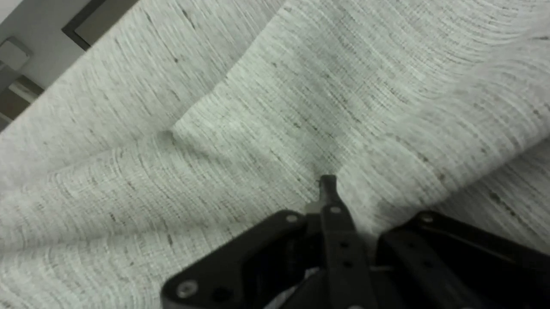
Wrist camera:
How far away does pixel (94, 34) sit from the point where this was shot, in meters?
1.677 m from the camera.
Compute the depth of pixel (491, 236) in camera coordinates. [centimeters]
Depth: 10.8 cm.
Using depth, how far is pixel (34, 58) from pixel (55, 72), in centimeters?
Somewhere around 11.6 cm.
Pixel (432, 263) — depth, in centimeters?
8.9 cm from the camera.
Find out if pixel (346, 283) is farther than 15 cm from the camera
no
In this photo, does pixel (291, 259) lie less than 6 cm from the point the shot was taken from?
no
